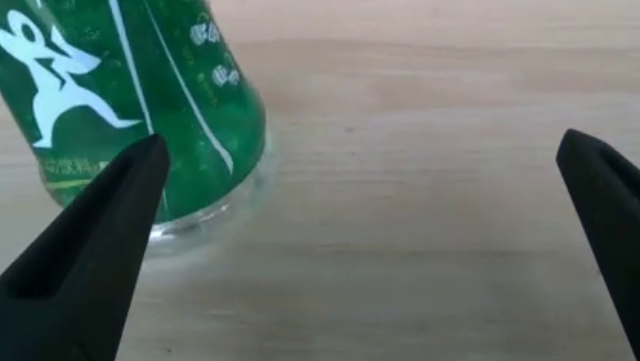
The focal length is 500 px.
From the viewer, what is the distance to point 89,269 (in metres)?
0.08

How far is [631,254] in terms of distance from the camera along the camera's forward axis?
9.1cm

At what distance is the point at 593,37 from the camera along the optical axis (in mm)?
229

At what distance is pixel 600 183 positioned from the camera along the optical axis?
101 mm

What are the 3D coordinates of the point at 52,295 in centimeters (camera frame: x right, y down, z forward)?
(-4.1, 1.8, 7.9)

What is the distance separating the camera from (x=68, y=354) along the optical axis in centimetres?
7.3

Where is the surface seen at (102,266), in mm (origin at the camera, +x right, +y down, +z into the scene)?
(-36, 14, 85)

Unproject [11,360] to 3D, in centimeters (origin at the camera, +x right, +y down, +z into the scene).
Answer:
(-3.9, 2.3, 6.5)

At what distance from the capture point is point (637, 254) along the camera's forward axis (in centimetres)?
8.9

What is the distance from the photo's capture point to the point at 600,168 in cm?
10.3

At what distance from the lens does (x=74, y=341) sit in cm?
7.5

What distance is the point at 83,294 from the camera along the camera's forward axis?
7.7 cm

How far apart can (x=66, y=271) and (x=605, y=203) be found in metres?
0.10
